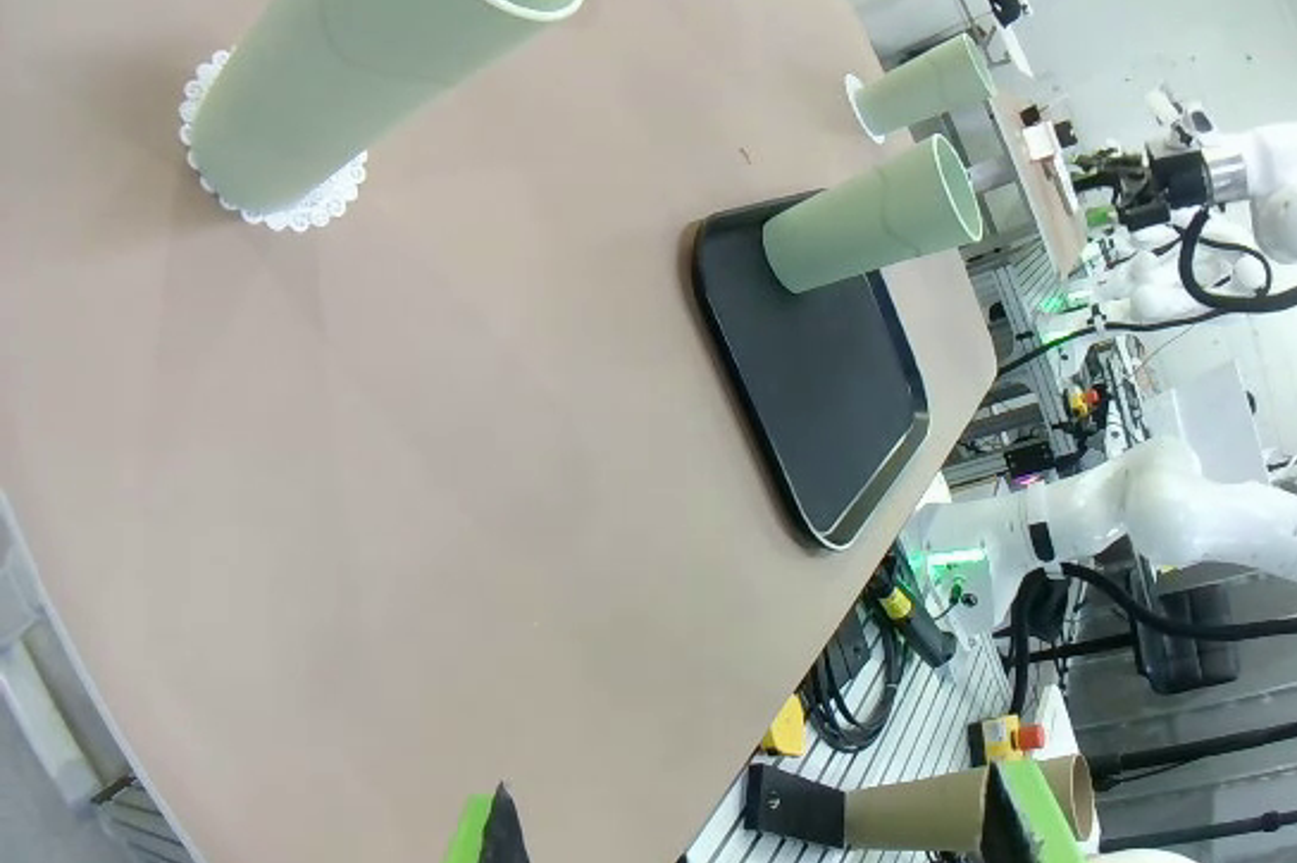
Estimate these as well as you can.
To slide the pale green cup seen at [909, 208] toward the centre of the photo, which side of it should I push, left or right?
[A] right [B] left
-> A
If this photo were printed on thin paper and viewed from the back against a light, which side would the pale green cup be on, right or left?
[A] left [B] right
-> A
